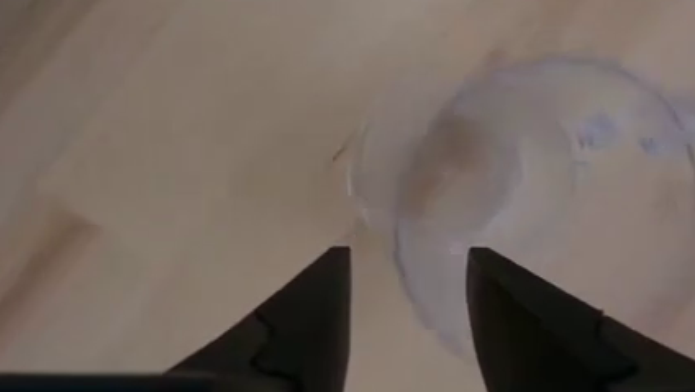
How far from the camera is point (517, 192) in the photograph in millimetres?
207

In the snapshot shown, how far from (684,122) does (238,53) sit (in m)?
0.18

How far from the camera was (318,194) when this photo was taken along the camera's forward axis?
0.19 meters

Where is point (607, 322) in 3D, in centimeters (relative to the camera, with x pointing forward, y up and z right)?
(6.9, -1.7, 3.4)

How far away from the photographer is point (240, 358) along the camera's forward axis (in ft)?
0.21

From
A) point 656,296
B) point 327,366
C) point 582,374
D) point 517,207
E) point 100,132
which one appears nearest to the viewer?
point 582,374

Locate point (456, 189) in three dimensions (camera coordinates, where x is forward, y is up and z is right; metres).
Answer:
(0.202, 0.003, 0.042)

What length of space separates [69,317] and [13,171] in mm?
52

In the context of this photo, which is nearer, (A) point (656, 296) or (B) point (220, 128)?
(B) point (220, 128)

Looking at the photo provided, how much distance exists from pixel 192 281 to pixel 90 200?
0.04 meters

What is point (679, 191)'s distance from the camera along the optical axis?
22.2 cm

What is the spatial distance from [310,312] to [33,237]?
0.462 ft

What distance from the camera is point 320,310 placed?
7.7 centimetres

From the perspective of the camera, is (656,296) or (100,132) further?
(656,296)

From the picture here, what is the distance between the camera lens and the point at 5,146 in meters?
0.17

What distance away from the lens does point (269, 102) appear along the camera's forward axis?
0.602 feet

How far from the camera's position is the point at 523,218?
0.21 meters

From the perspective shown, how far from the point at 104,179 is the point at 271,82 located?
0.210 ft

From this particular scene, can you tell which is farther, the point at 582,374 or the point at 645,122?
the point at 645,122

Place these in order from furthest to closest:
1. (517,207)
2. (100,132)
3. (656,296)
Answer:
(656,296)
(517,207)
(100,132)

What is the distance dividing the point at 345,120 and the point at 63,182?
0.10 m

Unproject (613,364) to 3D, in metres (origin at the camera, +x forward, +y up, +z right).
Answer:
(0.060, -0.019, 0.030)

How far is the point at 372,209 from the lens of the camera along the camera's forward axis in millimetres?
197
